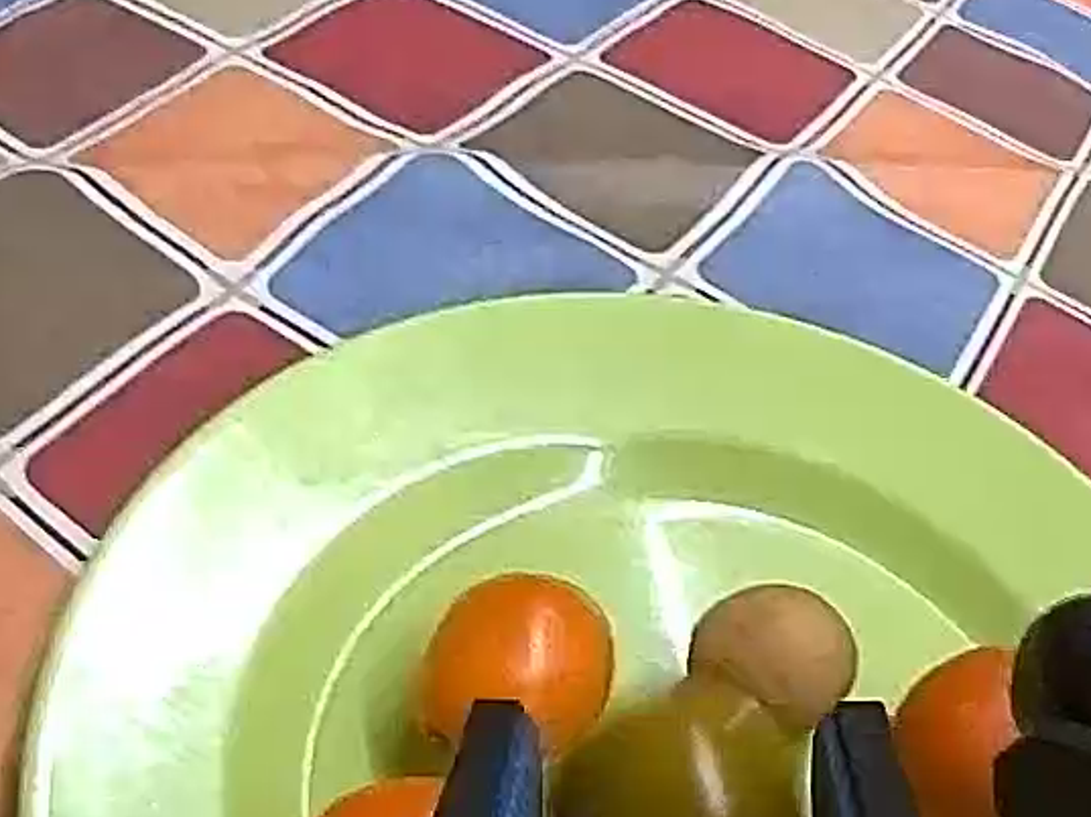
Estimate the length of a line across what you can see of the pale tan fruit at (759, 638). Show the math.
Physical span ≈ 2.8 cm
Edges: (708, 612), (852, 687)
Apparent span = √((852 − 708)² + (687 − 612)²) = 162 px
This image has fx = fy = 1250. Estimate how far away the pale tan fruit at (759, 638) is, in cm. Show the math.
Depth = focal length × physical span / apparent span = 1250 × 2.8 / 162 = 21.6 cm
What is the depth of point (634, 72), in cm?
37.8
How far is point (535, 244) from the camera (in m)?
0.305
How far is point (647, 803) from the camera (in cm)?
15.9
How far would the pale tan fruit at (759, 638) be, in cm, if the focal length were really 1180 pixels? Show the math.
Depth = focal length × physical span / apparent span = 1180 × 2.8 / 162 = 20.4 cm
